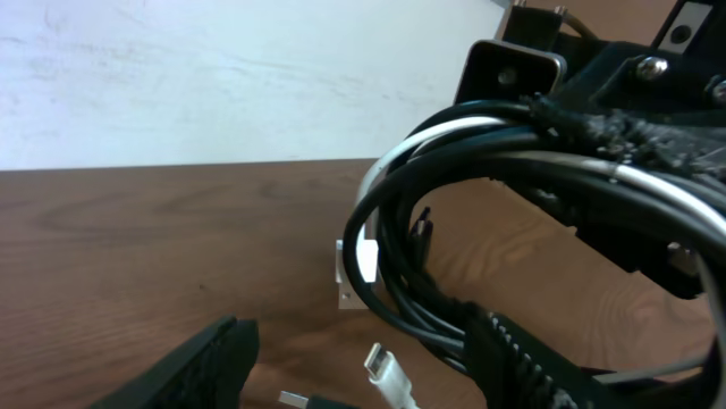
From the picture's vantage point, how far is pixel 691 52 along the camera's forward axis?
0.419 ft

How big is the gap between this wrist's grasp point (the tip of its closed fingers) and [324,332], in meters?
0.27

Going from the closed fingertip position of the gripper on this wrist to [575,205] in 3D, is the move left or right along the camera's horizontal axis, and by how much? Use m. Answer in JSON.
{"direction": "right", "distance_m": 0.051}

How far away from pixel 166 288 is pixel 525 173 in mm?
345

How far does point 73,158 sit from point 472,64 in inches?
18.51

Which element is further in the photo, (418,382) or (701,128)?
(418,382)

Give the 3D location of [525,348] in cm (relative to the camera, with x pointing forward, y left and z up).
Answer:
(7.4, -3.2, -2.9)

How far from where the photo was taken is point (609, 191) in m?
0.08

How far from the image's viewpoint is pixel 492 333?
3.54 inches

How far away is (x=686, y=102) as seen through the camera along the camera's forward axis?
0.11 metres

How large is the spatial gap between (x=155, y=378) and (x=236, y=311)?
295mm

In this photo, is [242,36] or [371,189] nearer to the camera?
[371,189]

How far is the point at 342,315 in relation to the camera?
376mm

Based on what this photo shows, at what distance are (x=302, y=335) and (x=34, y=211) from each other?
11.74 inches

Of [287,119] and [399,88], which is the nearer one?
[287,119]

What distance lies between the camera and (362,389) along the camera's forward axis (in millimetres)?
308

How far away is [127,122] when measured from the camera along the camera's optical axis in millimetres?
444

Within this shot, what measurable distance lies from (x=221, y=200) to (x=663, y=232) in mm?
483

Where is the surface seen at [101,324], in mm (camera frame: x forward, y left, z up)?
(284, 207, -93)

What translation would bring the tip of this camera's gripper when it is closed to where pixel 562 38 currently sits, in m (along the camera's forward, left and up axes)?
(0.073, -0.091, 0.111)

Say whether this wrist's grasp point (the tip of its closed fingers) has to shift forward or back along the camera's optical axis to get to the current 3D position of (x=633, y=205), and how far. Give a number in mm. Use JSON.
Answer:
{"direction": "back", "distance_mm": 17}

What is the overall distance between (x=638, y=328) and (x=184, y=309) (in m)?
0.60

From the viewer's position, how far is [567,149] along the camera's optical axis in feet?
0.27

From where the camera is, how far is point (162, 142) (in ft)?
1.58

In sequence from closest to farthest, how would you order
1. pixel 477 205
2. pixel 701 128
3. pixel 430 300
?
1. pixel 701 128
2. pixel 430 300
3. pixel 477 205

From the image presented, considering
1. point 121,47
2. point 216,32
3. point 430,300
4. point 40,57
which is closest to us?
point 430,300

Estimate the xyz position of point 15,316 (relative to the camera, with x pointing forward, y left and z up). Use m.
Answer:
(0.270, 0.260, -0.082)
